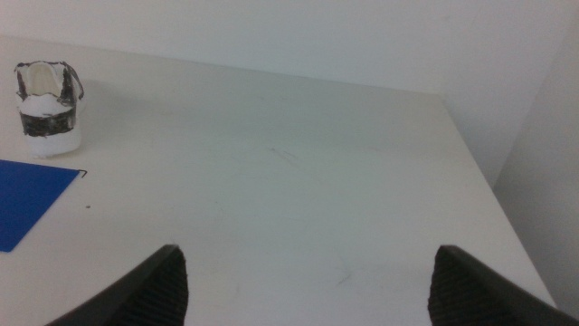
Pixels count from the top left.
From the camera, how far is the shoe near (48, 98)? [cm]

36.3 cm

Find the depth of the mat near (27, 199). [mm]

334 mm

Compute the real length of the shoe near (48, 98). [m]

0.084 m

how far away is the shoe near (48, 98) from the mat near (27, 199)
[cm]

9.2 cm

